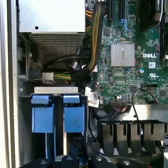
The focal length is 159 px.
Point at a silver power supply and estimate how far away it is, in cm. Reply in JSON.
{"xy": [51, 20], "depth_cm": 14.8}
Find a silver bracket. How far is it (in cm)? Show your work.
Pixel: (56, 90)
Edges: (34, 90), (78, 90)
Size in pixels = 78 − 34 = 44 px
Actual size ≈ 4.4 cm
Depth = focal length × actual size / size in pixels = 159 × 4.4 / 44 = 15.9 cm
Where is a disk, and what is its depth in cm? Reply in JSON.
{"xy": [42, 120], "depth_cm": 16.3}
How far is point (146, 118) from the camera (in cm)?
31.9
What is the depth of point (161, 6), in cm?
22.7
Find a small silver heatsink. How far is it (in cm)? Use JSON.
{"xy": [122, 54], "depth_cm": 29.0}
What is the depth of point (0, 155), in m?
0.328
